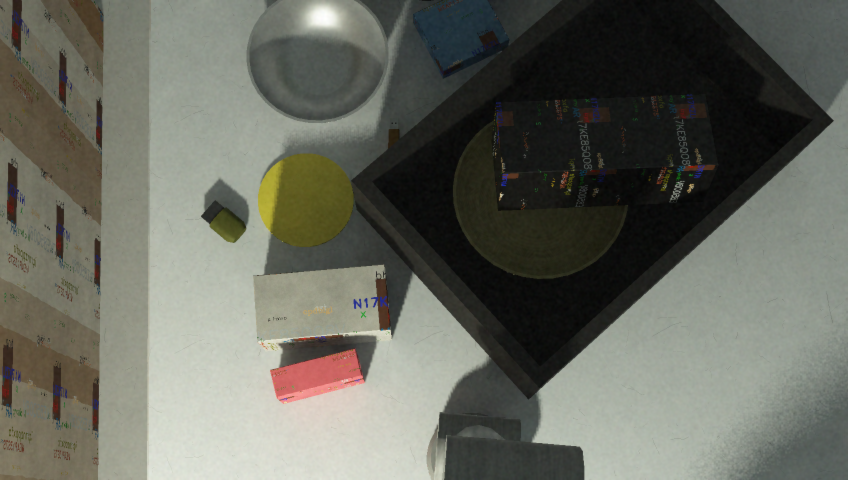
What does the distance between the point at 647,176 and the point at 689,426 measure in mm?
262

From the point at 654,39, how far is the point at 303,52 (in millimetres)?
369

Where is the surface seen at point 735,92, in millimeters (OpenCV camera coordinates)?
(318, -151, 1366)

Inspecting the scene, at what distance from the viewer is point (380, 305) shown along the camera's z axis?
4.181 ft

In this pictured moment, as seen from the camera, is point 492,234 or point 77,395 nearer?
point 492,234

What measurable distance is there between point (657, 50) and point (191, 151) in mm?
497

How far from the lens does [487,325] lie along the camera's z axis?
1.23m

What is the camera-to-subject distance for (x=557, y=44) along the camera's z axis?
53.83 inches

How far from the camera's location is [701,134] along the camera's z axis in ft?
4.10

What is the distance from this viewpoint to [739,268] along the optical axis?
1.36m

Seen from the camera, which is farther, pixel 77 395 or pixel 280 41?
pixel 77 395

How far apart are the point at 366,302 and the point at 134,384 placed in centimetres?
91.7

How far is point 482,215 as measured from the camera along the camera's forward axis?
1.35 meters

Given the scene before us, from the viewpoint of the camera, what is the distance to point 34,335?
1735 millimetres

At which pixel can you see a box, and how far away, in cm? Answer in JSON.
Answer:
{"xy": [317, 376], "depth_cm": 126.7}

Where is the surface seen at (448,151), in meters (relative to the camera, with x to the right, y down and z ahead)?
(0.025, -0.091, 1.380)

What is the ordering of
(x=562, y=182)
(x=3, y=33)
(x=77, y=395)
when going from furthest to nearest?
(x=77, y=395), (x=3, y=33), (x=562, y=182)

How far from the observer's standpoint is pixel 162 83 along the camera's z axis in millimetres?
1396
